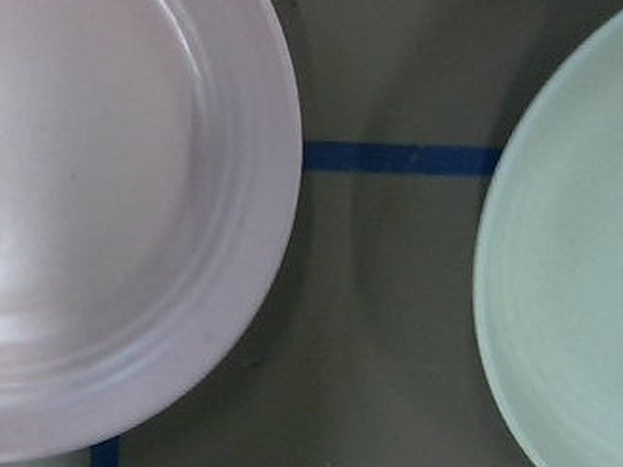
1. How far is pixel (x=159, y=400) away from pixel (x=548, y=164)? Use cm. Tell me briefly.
Close to 14.7 cm.
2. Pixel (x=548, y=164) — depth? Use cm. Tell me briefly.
29.4 cm.
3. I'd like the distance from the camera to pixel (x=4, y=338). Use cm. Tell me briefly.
28.5 cm.
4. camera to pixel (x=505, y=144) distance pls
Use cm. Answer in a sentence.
Its depth is about 30.4 cm.
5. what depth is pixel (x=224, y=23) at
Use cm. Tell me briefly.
Roughly 26.4 cm.
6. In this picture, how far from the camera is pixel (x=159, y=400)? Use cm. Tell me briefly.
Somewhere near 27.7 cm.
